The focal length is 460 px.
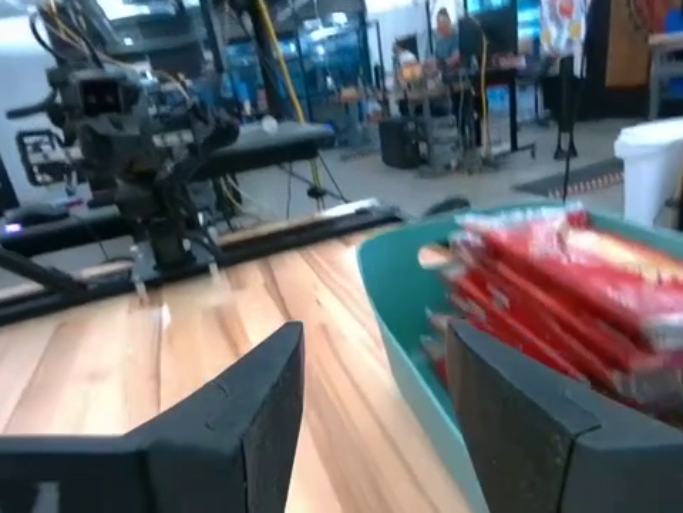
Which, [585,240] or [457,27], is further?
[457,27]

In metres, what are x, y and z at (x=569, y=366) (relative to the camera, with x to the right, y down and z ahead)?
(0.119, 0.058, 0.239)

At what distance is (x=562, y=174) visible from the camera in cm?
382.8

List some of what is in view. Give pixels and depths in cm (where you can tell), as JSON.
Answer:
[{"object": "basket", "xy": [400, 335]}, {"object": "bags", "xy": [611, 291], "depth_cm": 22.3}]

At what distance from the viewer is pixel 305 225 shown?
807 mm

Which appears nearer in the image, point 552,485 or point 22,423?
point 552,485

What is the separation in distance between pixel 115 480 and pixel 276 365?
0.045 metres

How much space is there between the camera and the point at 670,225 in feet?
7.201

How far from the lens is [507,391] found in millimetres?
76

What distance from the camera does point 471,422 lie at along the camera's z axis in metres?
0.091

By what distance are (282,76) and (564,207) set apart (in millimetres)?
1072

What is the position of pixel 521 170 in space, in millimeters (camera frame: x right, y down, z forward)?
(1634, -781, 4176)

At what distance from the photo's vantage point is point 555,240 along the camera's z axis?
11.30 inches

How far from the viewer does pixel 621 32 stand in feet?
14.481

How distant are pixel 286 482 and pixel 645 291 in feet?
0.679

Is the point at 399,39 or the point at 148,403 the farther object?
the point at 399,39

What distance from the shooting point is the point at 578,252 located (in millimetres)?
270

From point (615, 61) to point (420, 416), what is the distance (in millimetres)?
5358
